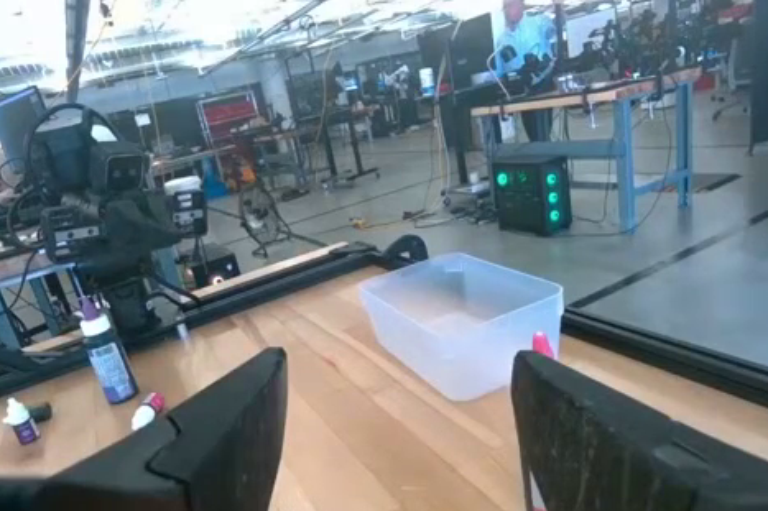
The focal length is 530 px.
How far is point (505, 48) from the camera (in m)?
3.269
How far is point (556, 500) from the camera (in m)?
0.088
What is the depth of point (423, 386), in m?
0.479
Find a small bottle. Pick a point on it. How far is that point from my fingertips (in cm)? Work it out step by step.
Where the fingertips would meet: pixel (399, 381), depth: about 10.9 cm
Small bottle: pixel (17, 416), depth: about 53.5 cm
Ahead = object depth - fingertip depth = 53.5 - 10.9 = 42.6 cm
Right of the fingertips: about -34.5 cm
Down from the fingertips: about 10.9 cm
Total distance = sqrt(ahead^2 + right^2 + down^2) = sqrt(42.6^2 + (-34.5)^2 + 10.9^2) = 55.9 cm
